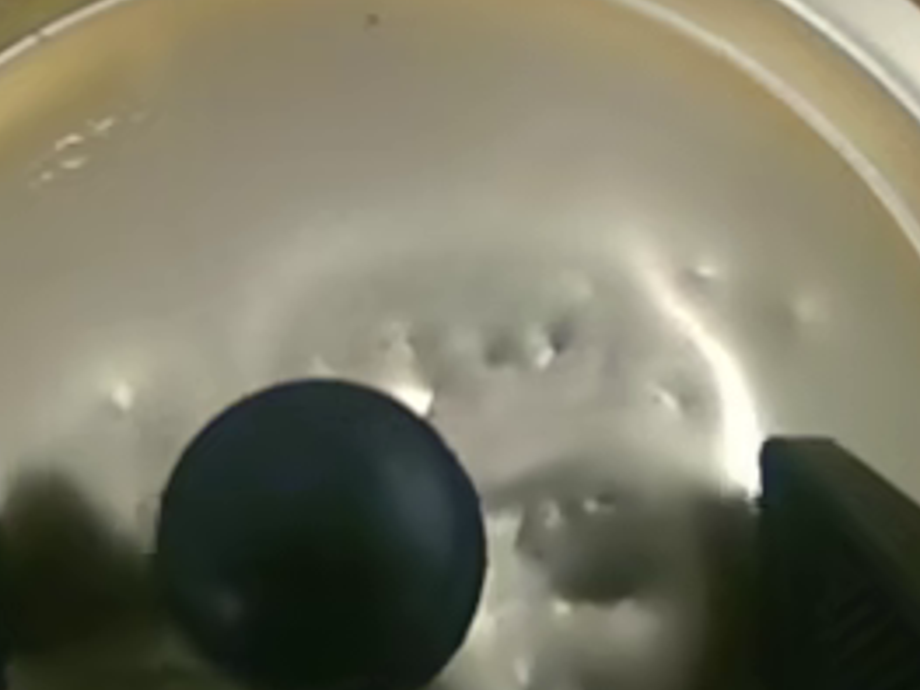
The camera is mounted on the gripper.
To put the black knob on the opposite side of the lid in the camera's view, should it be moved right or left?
right

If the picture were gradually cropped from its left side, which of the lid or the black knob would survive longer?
the lid

